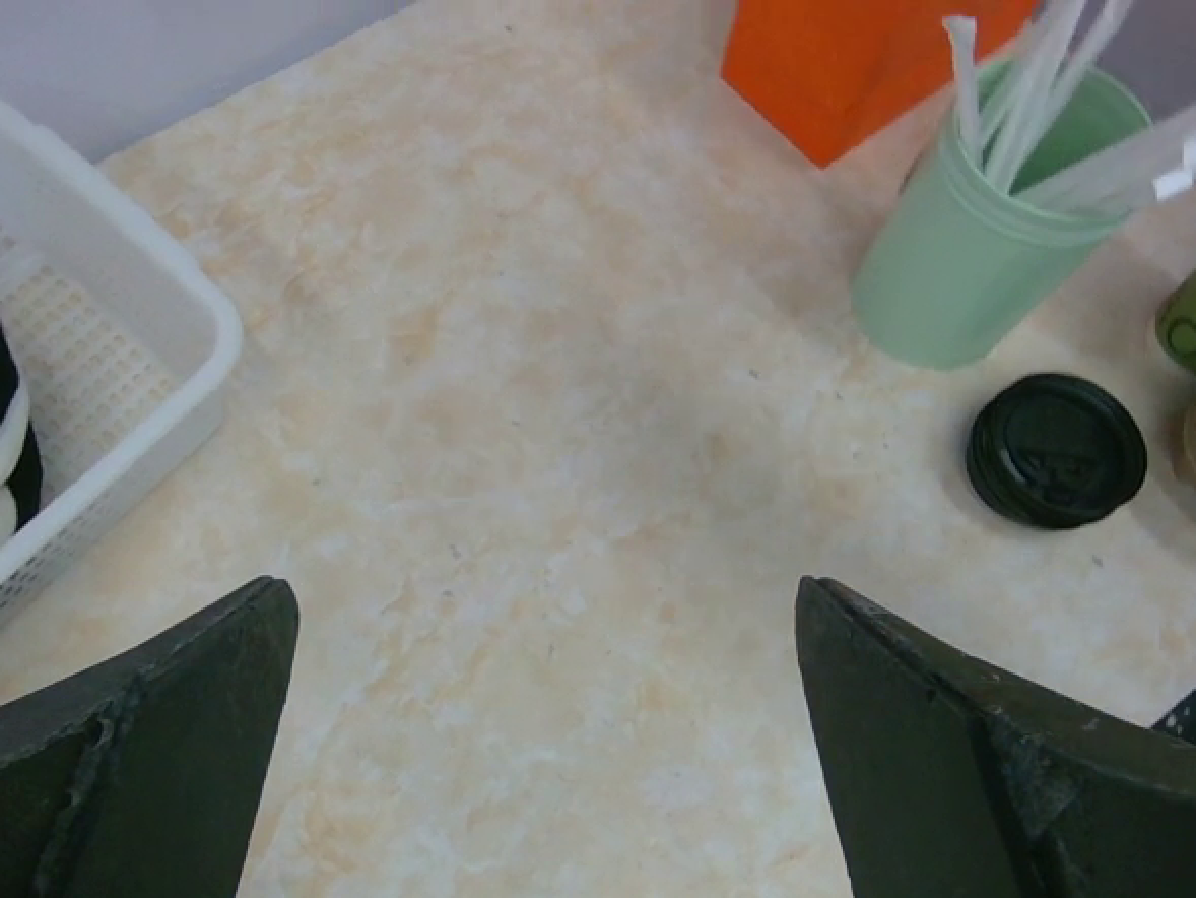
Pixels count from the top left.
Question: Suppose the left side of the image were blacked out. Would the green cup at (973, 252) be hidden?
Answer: No

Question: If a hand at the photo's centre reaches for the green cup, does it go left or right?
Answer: Right

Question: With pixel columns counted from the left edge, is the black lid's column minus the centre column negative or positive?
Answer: Positive

